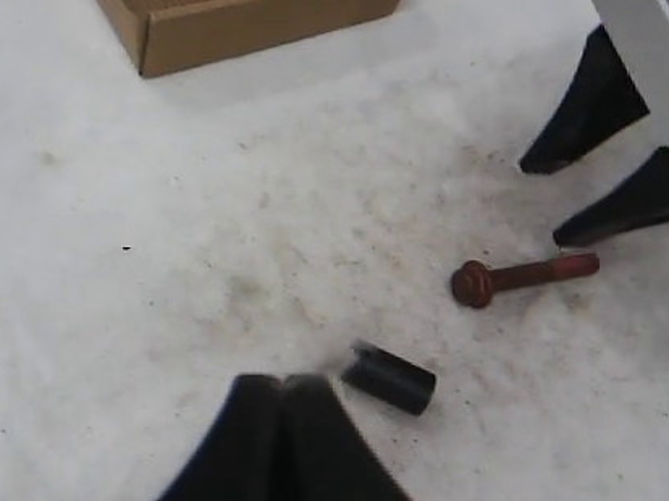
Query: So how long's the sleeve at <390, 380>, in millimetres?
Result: approximately 32 millimetres
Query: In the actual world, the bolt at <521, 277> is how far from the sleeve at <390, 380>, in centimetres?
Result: approximately 8.4 centimetres
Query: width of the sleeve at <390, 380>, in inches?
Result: approximately 0.7 inches
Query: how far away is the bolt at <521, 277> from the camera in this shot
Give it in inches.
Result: approximately 13.6 inches
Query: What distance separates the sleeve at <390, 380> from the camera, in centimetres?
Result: approximately 30.3 centimetres
